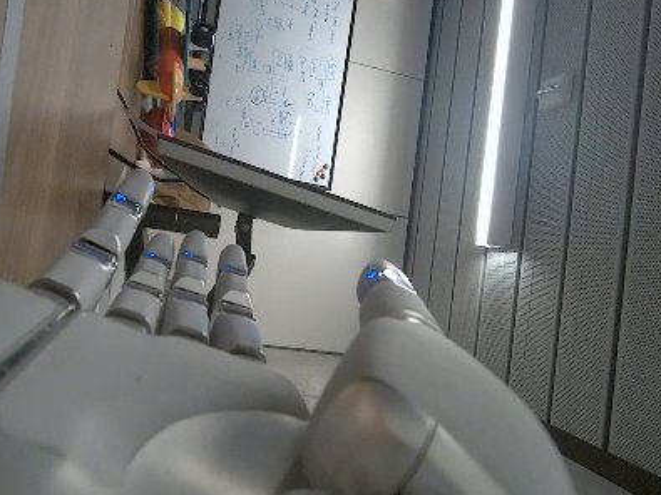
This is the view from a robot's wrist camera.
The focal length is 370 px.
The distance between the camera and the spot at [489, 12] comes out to 2.18 m.
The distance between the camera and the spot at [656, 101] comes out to 1.44 m.
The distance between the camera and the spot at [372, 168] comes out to 2.46 m.
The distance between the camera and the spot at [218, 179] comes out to 0.50 m.
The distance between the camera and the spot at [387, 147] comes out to 2.50 m.
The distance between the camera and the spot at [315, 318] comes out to 2.35 m.
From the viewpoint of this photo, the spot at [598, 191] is 1.56 m away.
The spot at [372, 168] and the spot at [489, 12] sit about 0.94 m from each other.
